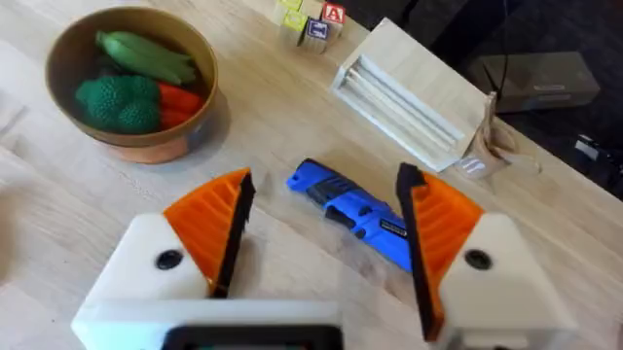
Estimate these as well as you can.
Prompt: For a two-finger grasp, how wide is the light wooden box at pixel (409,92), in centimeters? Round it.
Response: 14 centimeters

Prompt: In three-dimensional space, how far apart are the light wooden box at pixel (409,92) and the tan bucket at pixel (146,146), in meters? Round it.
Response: 0.33 meters

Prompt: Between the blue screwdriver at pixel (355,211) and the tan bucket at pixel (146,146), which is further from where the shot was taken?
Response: The blue screwdriver

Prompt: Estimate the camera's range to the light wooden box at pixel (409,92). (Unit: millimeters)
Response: 482 millimeters

